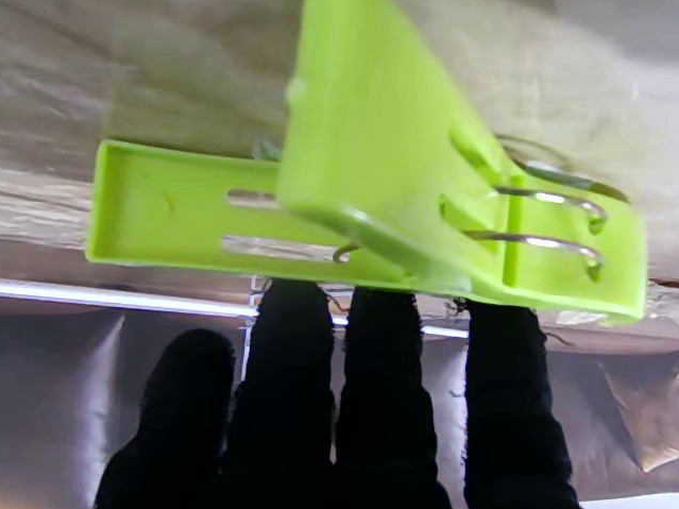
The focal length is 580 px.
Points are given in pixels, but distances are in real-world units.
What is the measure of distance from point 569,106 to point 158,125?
80mm

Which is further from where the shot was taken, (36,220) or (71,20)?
(36,220)

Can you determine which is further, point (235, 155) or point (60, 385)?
point (60, 385)

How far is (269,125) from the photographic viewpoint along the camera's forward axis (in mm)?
118

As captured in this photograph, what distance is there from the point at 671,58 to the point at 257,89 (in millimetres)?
65

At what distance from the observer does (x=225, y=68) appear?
95mm

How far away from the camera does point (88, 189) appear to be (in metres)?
0.181

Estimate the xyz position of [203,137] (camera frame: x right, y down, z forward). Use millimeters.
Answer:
(-29, -25, 124)

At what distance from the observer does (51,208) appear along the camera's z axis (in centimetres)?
21.1

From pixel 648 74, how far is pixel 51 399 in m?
0.538

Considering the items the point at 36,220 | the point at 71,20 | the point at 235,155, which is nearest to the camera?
the point at 71,20

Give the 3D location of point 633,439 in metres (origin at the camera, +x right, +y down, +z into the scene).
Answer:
(0.410, 0.258, 0.793)

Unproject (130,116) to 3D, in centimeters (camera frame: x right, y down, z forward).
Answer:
(-4.2, -2.8, 11.9)

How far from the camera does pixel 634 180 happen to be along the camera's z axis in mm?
134

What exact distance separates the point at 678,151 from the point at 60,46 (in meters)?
0.115

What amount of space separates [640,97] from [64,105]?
105mm

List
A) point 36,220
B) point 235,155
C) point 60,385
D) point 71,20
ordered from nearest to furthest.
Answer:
point 71,20, point 235,155, point 36,220, point 60,385

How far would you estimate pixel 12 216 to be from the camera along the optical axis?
232mm

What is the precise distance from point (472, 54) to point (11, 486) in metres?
0.536

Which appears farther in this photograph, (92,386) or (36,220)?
(92,386)

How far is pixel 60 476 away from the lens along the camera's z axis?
0.494 meters

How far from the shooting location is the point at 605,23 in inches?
2.99

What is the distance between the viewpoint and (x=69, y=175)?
6.53 inches
